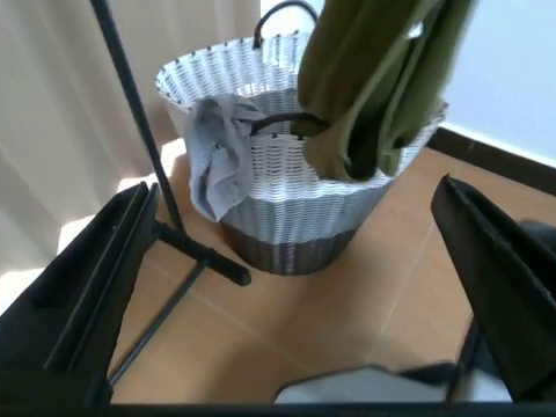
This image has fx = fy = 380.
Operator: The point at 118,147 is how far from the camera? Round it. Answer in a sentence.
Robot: The distance from the camera to the point at 118,147 comes out to 40 inches.
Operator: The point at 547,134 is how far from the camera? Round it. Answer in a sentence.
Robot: The distance from the camera to the point at 547,134 comes out to 42 inches.
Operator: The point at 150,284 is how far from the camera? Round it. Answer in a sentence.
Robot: The distance from the camera to the point at 150,284 comes out to 37 inches.
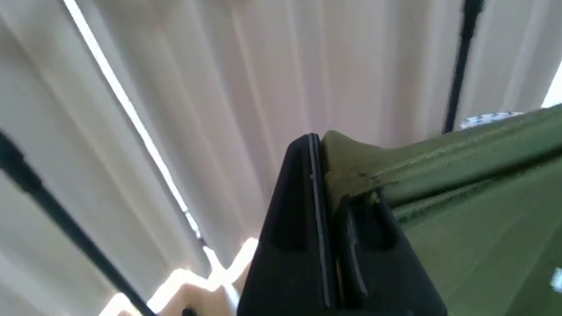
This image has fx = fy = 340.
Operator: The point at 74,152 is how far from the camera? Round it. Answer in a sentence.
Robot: The distance from the camera to the point at 74,152 comes out to 31 inches.
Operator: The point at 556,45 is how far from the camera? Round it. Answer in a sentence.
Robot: The distance from the camera to the point at 556,45 comes out to 43 inches.
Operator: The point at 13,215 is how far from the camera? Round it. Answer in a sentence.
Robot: The distance from the camera to the point at 13,215 comes out to 33 inches.
